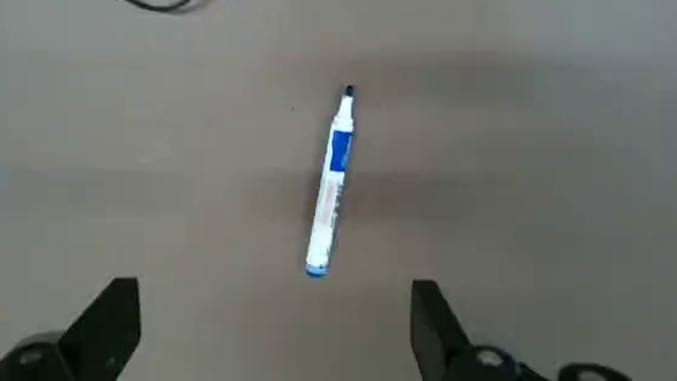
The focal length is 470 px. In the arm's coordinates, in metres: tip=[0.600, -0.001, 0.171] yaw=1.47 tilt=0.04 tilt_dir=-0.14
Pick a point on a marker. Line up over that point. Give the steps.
Marker: at (342, 128)
Going straight down, the gripper lands at: (295, 164)
Gap right in the image ≈ 0.032 m
Gap up in the image ≈ 0.026 m
Image right, in the arm's axes = (cos(yaw), sin(yaw)) = (cos(1.47), sin(1.47)) = (0.101, 0.995)
Image up, in the arm's axes = (-sin(yaw), cos(yaw)) = (-0.995, 0.101)
Move = gap right * image right + gap up * image up = 0.032 * (0.101, 0.995) + 0.026 * (-0.995, 0.101) = (-0.023, 0.034) m
Target = tip + move = (0.600, -0.001) + (-0.023, 0.034) = (0.577, 0.033) m
Distance to move = sqrt((-0.023)^2 + 0.034^2) = 0.041 m
Lined up already (within 0.02 m)? 0.041 >= 0.02, so no
